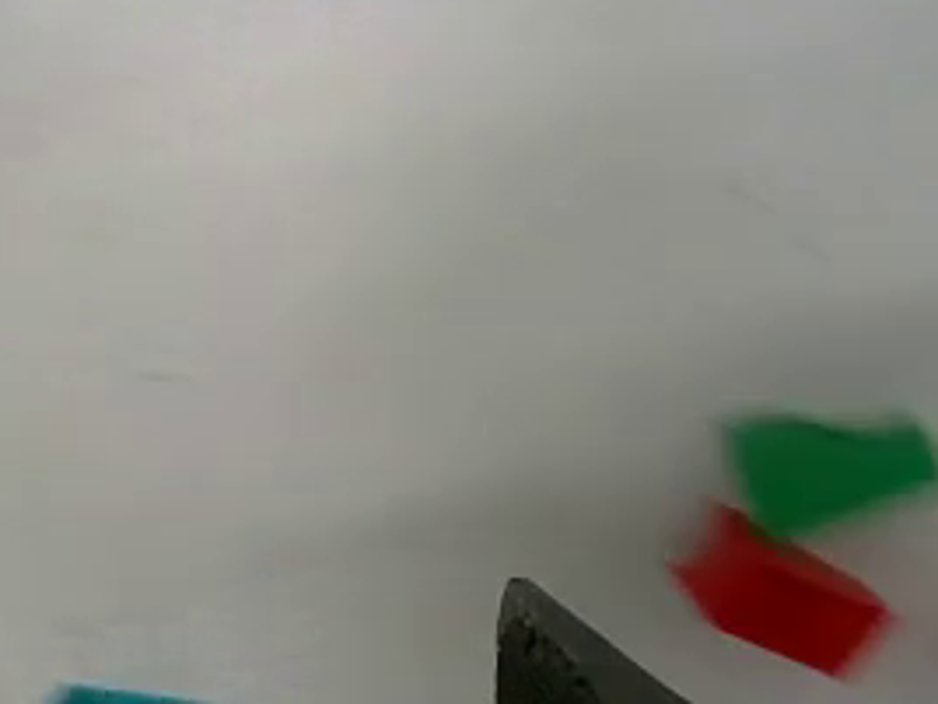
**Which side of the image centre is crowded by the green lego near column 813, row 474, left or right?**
Right

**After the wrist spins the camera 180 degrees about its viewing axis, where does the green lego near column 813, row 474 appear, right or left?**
Left

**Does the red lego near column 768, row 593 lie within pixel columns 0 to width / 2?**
No

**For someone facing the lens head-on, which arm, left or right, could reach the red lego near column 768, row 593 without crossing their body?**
Left

